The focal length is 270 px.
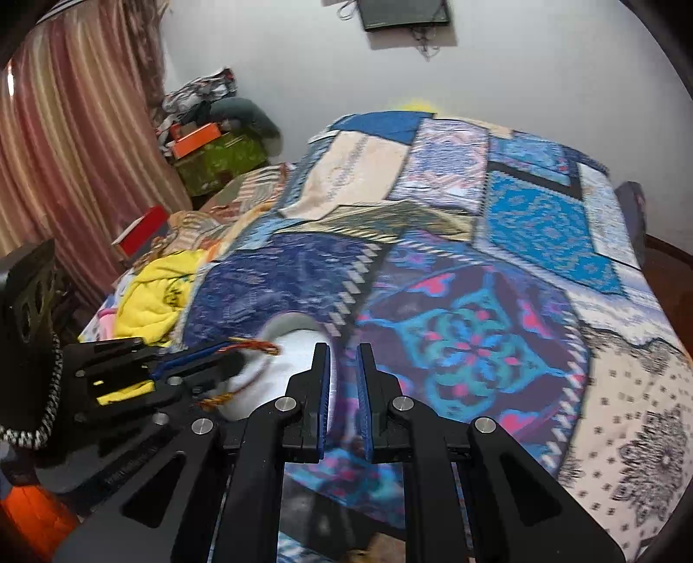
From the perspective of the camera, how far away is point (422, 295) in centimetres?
20.4

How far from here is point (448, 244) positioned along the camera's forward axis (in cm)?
25.7

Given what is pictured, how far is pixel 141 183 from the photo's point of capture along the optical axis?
1296mm

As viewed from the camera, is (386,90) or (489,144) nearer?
(489,144)

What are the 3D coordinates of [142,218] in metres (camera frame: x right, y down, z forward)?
(-0.866, -0.297, 0.925)

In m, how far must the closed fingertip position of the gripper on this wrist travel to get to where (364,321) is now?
0.08

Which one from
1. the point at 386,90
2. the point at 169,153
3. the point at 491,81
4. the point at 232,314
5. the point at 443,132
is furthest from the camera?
the point at 169,153

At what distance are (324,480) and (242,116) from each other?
1.65 m

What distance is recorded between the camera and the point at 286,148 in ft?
5.06

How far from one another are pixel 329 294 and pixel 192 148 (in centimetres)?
144.9

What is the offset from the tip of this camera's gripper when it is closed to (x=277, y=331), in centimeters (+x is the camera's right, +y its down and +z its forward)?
(-4.9, -0.1, 7.7)

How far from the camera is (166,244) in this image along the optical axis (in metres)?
0.78

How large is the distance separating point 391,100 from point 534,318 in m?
1.31

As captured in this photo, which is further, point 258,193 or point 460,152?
point 258,193

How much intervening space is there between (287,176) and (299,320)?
827 mm

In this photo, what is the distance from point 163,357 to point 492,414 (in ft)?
0.70

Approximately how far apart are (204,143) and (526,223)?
1.50m

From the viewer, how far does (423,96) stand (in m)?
0.99

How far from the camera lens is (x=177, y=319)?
407mm

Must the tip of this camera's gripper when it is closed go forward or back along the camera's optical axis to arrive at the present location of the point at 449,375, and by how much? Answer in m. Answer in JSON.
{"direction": "forward", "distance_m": 0.034}

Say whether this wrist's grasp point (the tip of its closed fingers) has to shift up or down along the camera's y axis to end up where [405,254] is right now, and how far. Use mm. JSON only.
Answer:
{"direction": "up", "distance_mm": 65}

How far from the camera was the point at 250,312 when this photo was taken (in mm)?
235

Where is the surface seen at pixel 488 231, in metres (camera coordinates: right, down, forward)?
(0.204, -0.074, 0.316)

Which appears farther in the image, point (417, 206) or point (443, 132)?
point (443, 132)

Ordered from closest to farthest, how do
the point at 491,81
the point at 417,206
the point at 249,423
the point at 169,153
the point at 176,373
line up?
the point at 249,423, the point at 176,373, the point at 417,206, the point at 491,81, the point at 169,153

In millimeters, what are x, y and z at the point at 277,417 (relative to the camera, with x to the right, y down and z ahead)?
(-18, 39, 71)

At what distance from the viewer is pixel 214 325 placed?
0.24 m
